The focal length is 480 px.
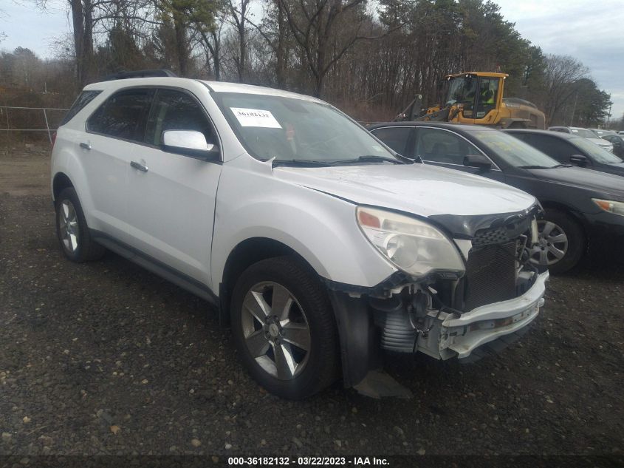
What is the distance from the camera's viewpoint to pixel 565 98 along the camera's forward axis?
72.2m

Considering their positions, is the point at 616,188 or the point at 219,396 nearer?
the point at 219,396

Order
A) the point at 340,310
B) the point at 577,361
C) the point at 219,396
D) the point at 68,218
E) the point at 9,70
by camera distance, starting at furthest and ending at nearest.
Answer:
the point at 9,70
the point at 68,218
the point at 577,361
the point at 219,396
the point at 340,310

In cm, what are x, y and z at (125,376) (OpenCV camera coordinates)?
(-114, 87, 291)

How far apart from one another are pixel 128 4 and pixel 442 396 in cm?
2028

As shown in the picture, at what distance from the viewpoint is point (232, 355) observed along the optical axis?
10.6ft

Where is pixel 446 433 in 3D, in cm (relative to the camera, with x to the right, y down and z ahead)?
(72, 107, 256)

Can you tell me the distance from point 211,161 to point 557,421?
2593 millimetres

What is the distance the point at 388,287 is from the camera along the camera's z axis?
2195 millimetres

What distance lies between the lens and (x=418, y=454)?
7.84 ft

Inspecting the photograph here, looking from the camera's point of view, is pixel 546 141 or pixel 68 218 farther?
pixel 546 141

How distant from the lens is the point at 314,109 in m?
3.95

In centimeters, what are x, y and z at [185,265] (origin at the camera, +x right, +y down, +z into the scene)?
(-87, 21, 330)

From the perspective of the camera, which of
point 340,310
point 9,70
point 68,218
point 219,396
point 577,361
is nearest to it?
point 340,310

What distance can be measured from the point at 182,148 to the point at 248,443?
69.6 inches

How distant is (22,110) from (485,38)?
3981 cm

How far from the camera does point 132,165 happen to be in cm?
372

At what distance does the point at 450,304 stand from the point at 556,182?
3.69 metres

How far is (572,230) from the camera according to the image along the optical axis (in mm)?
5137

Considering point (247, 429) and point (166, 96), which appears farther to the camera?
point (166, 96)

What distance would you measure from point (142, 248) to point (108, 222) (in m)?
0.61

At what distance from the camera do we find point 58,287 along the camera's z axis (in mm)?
4223

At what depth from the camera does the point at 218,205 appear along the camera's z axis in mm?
2975
